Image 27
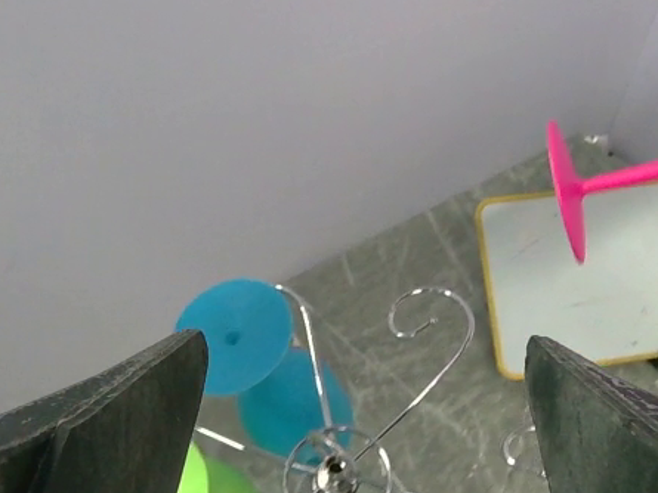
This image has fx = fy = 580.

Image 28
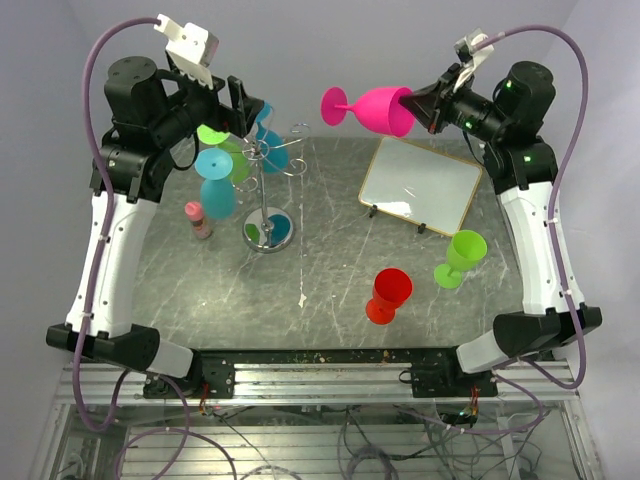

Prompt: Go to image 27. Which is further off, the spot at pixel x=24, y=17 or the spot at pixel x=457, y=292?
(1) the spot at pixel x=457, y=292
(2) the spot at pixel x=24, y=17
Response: (1) the spot at pixel x=457, y=292

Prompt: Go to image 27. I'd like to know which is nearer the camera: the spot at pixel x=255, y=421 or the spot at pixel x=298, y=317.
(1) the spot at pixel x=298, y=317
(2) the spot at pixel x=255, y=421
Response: (2) the spot at pixel x=255, y=421

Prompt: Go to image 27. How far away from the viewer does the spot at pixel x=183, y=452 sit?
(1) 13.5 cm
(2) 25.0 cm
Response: (1) 13.5 cm

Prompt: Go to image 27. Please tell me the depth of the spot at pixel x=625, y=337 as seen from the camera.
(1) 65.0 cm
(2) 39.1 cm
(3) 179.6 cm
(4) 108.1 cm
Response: (1) 65.0 cm

